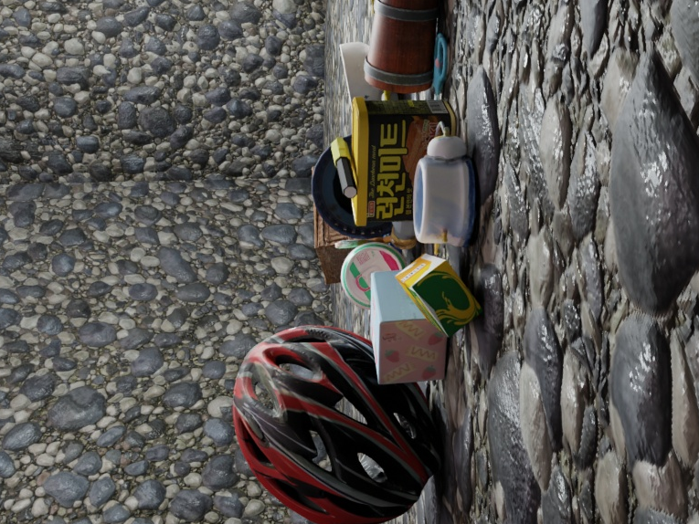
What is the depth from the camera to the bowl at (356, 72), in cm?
123.7
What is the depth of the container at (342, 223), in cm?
147.3
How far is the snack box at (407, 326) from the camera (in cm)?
96.2
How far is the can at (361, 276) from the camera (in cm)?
113.6
